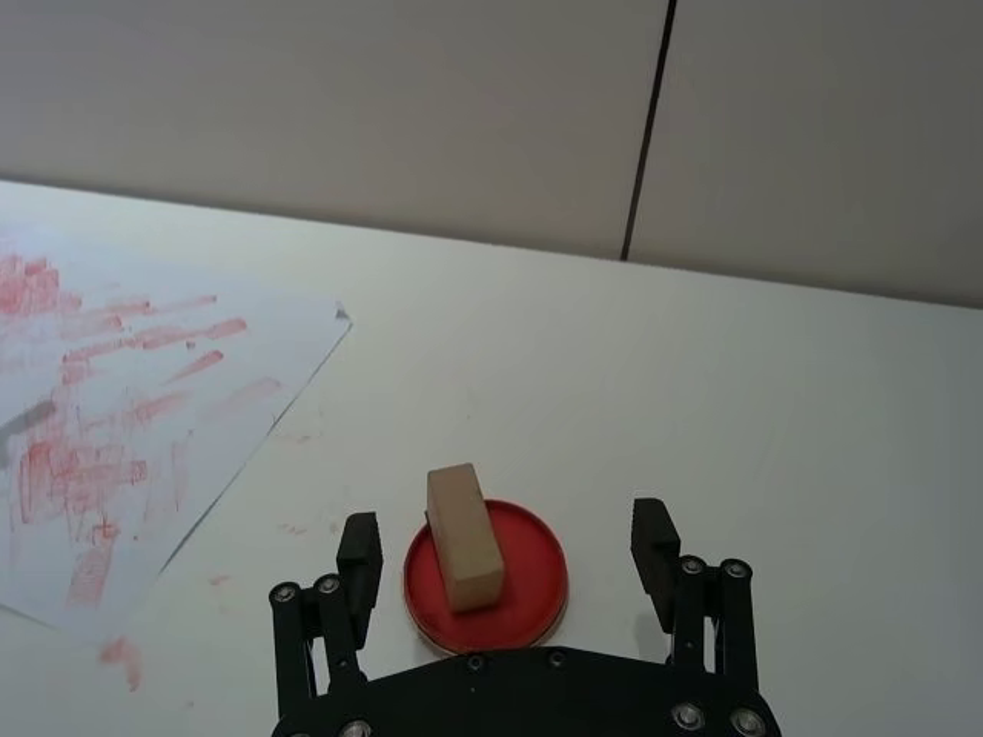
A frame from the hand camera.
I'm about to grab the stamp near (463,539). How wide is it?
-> 2.3 cm.
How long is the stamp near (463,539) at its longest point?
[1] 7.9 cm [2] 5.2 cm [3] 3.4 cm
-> 2
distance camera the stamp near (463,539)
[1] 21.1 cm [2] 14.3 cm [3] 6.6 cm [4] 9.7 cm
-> 1
